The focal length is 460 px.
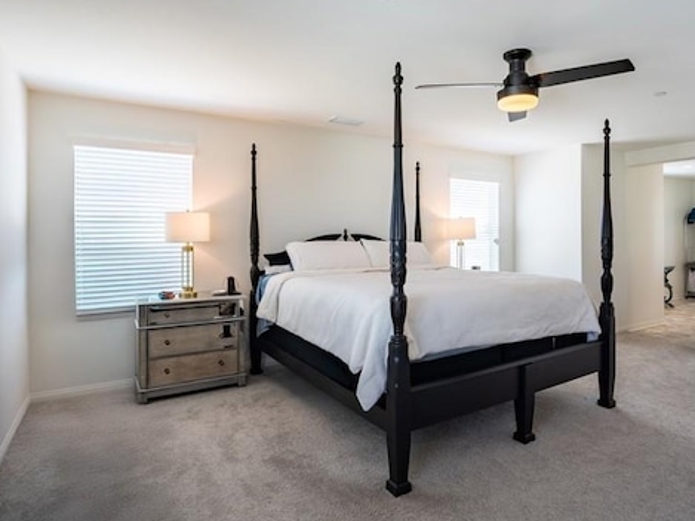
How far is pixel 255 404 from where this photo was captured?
11.7 ft

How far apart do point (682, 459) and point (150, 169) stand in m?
4.39

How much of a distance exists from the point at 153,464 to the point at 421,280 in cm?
200

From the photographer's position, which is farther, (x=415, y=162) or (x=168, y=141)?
(x=415, y=162)

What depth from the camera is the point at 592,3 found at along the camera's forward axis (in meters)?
2.22

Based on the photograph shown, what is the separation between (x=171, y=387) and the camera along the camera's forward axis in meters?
3.72

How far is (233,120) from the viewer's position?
4.52 m

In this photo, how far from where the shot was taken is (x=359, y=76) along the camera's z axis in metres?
3.31

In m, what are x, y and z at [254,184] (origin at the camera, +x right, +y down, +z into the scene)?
(-0.86, -0.71, 4.48)

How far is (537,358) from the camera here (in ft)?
9.01

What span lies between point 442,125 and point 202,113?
7.41ft

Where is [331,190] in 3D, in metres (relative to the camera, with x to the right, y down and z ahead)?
(-0.15, -0.74, 4.95)

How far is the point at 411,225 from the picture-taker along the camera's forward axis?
5.49 meters

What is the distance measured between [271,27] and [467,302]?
1.87 m

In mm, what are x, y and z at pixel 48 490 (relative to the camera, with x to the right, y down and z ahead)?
(-1464, 1140, 2386)

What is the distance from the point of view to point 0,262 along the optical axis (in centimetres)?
293

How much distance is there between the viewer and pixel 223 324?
3.94 m

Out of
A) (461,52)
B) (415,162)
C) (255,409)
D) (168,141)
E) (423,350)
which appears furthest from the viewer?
(415,162)

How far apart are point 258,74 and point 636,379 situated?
3.92 meters

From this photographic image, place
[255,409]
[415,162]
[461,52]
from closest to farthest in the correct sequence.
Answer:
[461,52]
[255,409]
[415,162]

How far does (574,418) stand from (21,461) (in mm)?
3369

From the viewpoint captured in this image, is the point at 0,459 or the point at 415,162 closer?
the point at 0,459

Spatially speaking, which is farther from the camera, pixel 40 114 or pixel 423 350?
pixel 40 114
